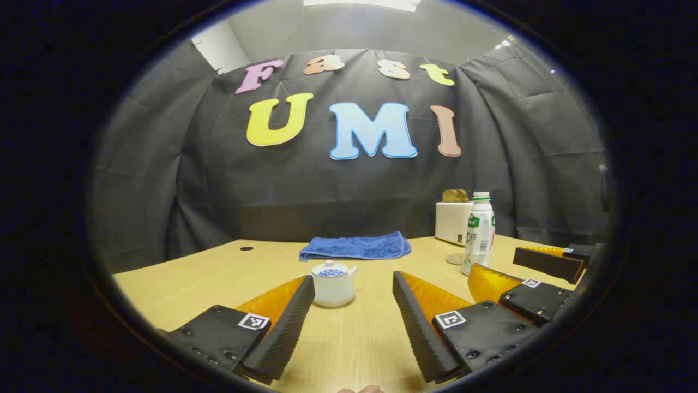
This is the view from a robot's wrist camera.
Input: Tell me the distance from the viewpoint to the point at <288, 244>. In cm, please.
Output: Its depth is about 69.9 centimetres.
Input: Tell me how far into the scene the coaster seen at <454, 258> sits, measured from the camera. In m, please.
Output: About 0.414 metres from the camera.
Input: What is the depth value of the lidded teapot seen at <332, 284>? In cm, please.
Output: Approximately 25.6 centimetres.
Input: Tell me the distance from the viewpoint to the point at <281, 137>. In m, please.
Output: 0.710 metres or so.
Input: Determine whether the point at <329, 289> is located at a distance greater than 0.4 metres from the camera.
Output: no
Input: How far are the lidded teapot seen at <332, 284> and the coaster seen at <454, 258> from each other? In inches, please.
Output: Estimated: 14.6 inches.
